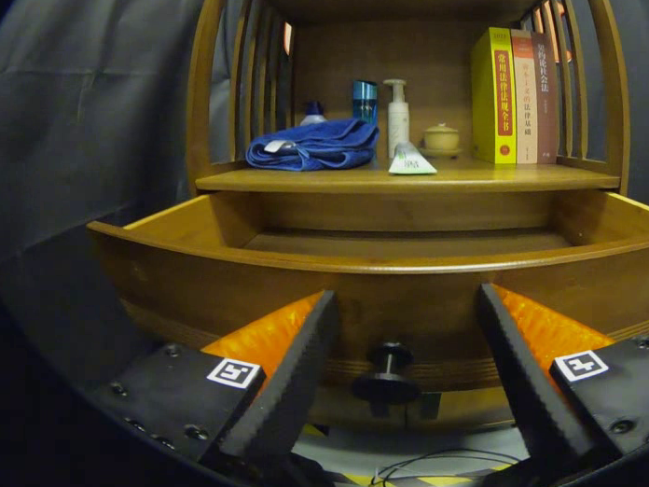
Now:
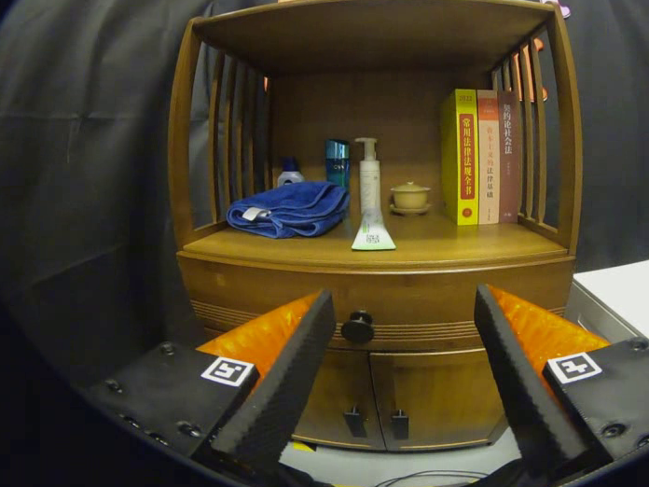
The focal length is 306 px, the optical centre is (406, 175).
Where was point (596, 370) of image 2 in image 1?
on the gripper
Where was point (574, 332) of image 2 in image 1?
on the gripper
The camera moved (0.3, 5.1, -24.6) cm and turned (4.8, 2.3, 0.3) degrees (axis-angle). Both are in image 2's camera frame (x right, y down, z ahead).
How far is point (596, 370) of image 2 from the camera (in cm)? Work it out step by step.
Match in image 1: it moves with the camera, so can't triangulate
Estimated depth ≈ 5.8 cm
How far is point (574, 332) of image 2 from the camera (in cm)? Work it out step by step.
Match in image 1: it moves with the camera, so can't triangulate
Estimated depth ≈ 9.0 cm
